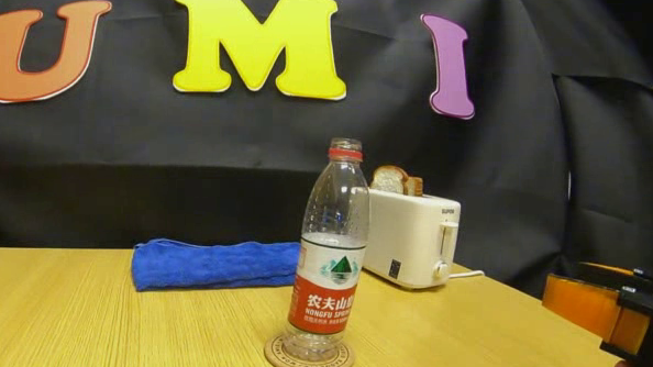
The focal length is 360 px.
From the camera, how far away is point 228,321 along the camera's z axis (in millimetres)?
330

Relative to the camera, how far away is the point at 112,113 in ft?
1.722

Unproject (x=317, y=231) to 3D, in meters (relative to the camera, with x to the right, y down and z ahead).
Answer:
(-0.007, 0.044, 0.282)

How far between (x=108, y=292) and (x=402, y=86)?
0.707m

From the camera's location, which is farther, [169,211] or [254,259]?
[169,211]

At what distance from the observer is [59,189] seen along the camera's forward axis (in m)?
0.477

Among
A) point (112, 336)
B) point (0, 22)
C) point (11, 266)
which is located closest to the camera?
point (112, 336)

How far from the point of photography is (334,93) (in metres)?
0.677

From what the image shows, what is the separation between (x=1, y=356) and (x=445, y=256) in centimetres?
58.8

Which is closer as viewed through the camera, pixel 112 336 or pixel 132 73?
pixel 112 336

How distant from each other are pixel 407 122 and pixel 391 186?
216 mm

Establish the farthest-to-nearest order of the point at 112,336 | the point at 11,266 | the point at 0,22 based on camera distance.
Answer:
the point at 0,22 → the point at 11,266 → the point at 112,336

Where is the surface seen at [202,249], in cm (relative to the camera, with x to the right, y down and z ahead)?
(-19.6, 12.1, 52.1)

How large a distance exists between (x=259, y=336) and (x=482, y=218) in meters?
0.653

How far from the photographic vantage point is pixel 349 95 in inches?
27.12

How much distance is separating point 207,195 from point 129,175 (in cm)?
14.4

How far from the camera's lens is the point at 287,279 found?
480mm

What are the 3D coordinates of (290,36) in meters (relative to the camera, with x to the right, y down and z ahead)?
(-0.041, -0.334, 0.648)

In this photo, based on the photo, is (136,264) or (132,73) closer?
(136,264)

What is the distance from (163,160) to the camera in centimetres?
55.1

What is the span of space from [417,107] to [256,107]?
353mm

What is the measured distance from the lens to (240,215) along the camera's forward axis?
61.2 cm

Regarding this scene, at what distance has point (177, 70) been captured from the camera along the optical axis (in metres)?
0.574
